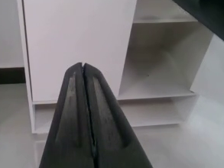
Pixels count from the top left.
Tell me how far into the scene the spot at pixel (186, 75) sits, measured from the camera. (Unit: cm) 78 centimeters.
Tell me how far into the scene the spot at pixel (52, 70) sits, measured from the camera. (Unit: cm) 59 centimeters.
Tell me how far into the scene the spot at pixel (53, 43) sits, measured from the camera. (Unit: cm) 55 centimeters.
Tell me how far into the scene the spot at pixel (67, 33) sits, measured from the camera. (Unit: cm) 54 centimeters.
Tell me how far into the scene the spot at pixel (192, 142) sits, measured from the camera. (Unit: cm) 81 centimeters.
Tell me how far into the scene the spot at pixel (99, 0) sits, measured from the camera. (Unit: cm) 52 centimeters.
